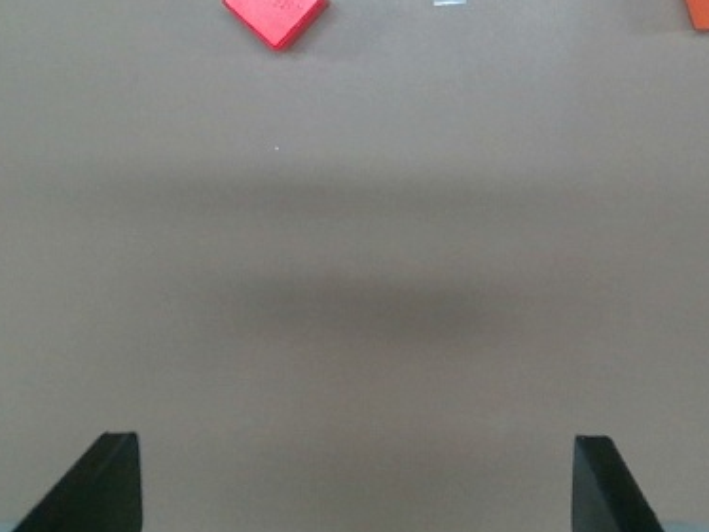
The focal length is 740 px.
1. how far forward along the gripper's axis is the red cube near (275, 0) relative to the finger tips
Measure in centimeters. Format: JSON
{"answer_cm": 34.2}
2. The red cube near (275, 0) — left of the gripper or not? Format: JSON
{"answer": true}
